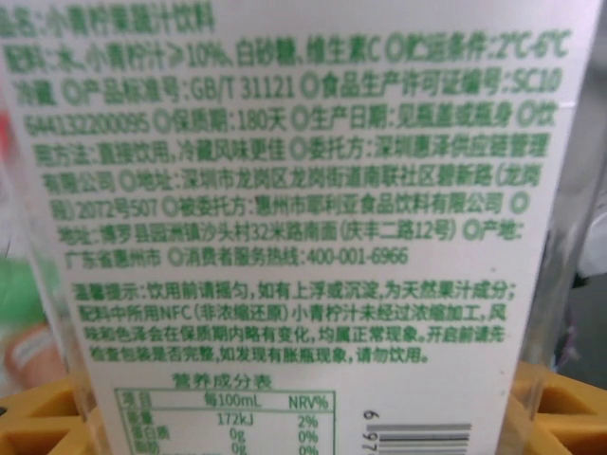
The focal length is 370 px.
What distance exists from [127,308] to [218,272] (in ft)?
0.045

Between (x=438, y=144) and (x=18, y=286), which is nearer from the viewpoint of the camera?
(x=438, y=144)

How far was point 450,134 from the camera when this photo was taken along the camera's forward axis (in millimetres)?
41

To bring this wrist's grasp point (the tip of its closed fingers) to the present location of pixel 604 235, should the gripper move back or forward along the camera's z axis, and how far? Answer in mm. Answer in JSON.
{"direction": "forward", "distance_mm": 218}

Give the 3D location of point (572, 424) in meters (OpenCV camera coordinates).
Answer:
(0.042, 0.030, 0.057)

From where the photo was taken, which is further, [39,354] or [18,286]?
[18,286]

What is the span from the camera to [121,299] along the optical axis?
1.92 inches

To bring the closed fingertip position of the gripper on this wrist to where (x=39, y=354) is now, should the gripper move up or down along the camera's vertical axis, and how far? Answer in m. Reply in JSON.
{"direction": "down", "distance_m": 0.063}

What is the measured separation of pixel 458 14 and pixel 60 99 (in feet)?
0.147

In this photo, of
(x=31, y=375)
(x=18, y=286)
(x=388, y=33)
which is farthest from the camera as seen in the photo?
(x=18, y=286)

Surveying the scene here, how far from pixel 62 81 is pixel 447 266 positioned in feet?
0.165

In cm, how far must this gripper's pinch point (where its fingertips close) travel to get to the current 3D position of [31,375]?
28.5

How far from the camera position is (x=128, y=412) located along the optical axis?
0.178 feet

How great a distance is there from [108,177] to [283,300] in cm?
2.6

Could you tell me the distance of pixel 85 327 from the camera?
50mm

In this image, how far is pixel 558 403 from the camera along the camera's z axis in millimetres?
64

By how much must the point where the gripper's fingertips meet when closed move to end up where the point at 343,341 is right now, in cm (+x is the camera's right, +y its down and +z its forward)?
(0.4, -2.0, -4.4)

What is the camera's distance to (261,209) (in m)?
0.045

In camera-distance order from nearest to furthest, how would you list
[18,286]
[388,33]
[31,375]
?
[388,33] < [31,375] < [18,286]

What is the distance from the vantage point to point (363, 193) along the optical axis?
43mm

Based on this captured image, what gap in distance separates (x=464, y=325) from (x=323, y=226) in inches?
0.88

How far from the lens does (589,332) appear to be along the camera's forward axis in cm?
48.9

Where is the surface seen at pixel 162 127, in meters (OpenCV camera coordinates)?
(-0.016, -0.012, 0.043)

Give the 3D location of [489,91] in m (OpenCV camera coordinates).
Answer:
(0.020, -0.015, 0.040)

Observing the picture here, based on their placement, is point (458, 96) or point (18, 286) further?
point (18, 286)

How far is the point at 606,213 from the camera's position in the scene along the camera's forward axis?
311 mm
